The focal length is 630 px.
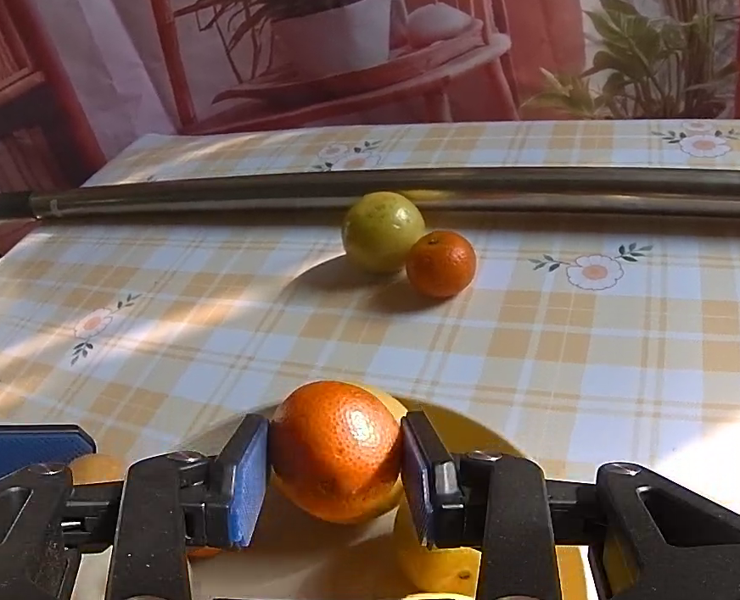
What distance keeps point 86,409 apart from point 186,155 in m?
0.33

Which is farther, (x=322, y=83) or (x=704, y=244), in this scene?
(x=322, y=83)

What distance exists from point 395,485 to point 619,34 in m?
0.83

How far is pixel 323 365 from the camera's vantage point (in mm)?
327

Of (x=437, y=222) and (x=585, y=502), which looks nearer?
(x=585, y=502)

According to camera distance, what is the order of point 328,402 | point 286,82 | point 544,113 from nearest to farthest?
point 328,402 → point 286,82 → point 544,113

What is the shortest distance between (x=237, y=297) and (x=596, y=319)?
21.6 centimetres

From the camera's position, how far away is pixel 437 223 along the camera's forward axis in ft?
1.31

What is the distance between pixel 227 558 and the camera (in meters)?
0.24

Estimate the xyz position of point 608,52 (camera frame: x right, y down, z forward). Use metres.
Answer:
(0.337, -0.341, 0.792)

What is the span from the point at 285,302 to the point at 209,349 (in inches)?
2.12

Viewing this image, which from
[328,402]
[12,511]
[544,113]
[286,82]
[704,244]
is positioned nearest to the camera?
[12,511]

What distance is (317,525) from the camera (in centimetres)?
24.6

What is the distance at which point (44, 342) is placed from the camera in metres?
0.41

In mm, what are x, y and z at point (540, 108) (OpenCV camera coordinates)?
(238, -262, 825)

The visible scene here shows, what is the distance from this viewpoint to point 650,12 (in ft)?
2.50

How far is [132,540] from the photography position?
0.07 m

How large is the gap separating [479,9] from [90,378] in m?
0.63

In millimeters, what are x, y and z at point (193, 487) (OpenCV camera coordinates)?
(-28, 31, 97)

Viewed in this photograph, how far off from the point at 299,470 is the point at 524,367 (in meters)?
0.18

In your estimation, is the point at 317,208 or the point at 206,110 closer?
the point at 317,208

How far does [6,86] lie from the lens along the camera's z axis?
63.0 cm

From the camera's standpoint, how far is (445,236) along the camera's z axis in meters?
0.34
